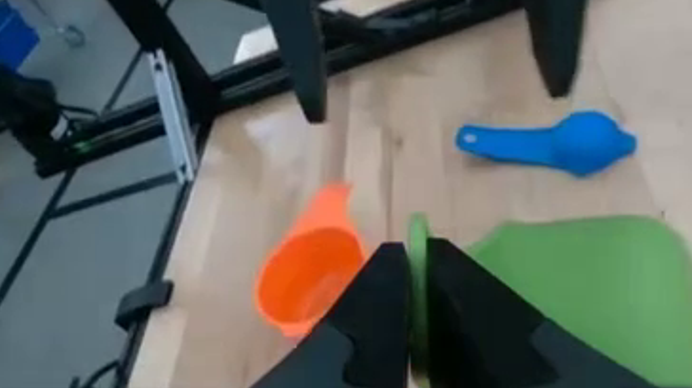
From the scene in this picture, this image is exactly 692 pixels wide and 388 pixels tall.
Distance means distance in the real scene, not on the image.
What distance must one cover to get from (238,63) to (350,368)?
2.440 ft

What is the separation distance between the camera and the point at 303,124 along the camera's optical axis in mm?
649

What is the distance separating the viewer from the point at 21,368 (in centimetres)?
198.2

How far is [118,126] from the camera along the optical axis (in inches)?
31.67

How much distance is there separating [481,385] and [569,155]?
16.24 inches

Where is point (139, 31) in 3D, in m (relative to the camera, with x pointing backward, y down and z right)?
(-0.651, -0.176, -0.222)

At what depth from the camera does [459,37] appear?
0.635 metres

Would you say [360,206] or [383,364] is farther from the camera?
[360,206]

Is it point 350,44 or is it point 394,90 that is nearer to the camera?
point 394,90

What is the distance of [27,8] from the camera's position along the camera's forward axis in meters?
3.923

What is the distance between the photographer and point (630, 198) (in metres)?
0.414

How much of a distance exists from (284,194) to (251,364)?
175 mm

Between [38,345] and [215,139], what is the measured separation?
1.673 metres

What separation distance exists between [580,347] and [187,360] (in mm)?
463

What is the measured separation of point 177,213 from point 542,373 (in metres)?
0.608

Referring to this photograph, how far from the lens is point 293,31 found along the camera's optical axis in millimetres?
118

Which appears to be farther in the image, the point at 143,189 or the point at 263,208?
the point at 143,189

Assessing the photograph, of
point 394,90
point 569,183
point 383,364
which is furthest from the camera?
point 394,90

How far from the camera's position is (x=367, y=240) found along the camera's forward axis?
1.619ft

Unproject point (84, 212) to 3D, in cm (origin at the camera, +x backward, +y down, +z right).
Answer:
(-251.9, 7.2, -107.5)

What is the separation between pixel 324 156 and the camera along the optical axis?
23.40 inches

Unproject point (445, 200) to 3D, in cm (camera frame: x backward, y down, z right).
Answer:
(-48.6, 0.5, 7.9)

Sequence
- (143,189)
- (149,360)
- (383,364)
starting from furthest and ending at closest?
(143,189) → (149,360) → (383,364)
